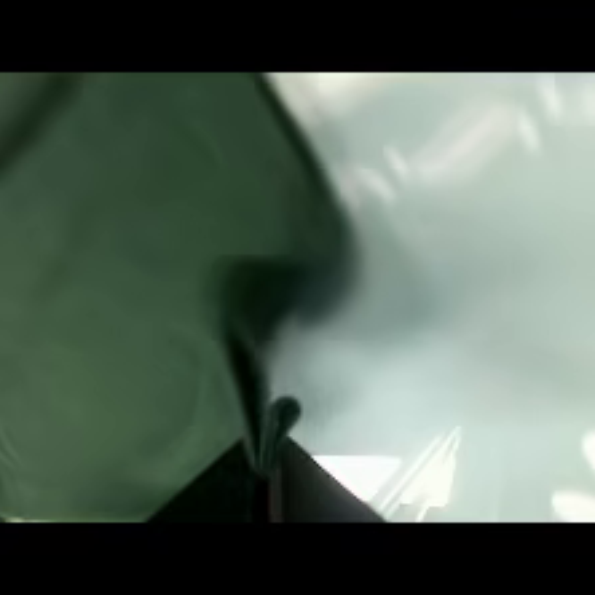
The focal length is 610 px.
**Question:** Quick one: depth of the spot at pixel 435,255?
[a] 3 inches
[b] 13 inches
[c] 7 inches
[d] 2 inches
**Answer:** [c] 7 inches

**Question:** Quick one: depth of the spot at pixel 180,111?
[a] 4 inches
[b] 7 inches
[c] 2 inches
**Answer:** [b] 7 inches

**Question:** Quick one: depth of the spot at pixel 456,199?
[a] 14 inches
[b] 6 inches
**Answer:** [b] 6 inches

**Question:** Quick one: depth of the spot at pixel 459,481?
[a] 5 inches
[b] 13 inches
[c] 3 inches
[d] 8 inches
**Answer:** [d] 8 inches

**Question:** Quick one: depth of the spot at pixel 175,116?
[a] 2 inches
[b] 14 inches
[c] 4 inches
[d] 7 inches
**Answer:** [d] 7 inches

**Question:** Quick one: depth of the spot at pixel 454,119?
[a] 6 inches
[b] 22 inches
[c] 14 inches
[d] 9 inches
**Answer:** [a] 6 inches

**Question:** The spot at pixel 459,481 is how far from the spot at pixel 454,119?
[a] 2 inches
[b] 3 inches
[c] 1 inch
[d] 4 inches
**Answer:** [d] 4 inches

